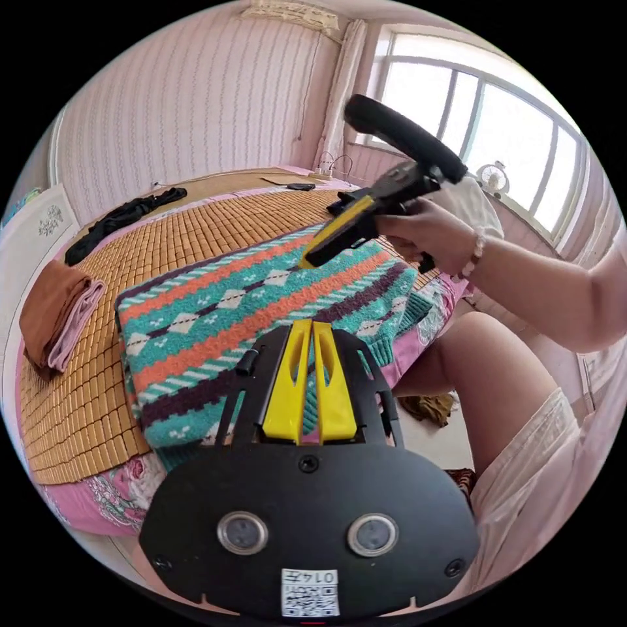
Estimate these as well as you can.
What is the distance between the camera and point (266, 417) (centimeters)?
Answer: ~6.4 centimeters
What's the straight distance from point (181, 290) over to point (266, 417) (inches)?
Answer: ~8.6 inches
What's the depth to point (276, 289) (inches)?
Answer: ~9.6 inches
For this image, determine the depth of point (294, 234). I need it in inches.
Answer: ~12.1 inches
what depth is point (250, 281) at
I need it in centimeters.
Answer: ~23.4 centimeters
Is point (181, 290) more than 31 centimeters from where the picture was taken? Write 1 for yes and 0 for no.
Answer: 0
